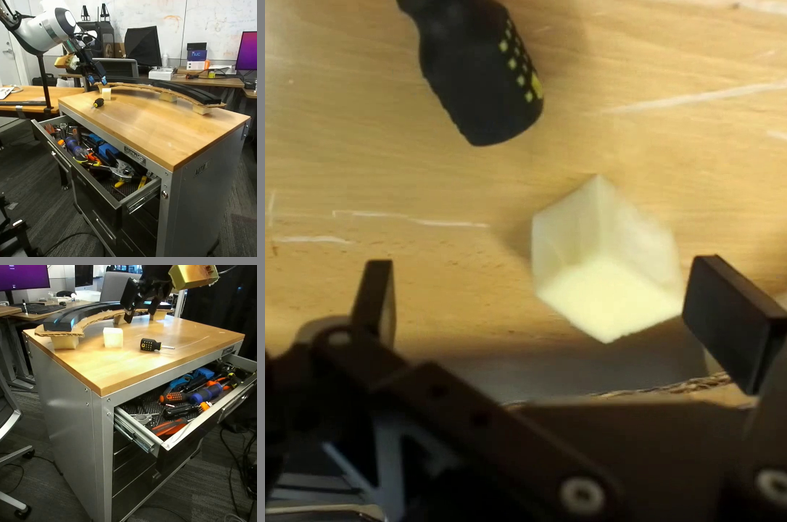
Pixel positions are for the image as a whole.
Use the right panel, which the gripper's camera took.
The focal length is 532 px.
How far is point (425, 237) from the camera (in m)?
0.261
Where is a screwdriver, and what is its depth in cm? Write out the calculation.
Position in the image: (481, 72)
Endpoints: (427, 81), (520, 38)
Size in pixels = sqrt((520 - 427)^2 + (81 - 38)^2) = 102 px
Physical size: about 3.1 cm
Distance from the camera = focal length * physical size / size in pixels = 532 * 3.1 / 102 = 16.2 cm
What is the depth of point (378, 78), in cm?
20.1
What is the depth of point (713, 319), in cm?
14.6
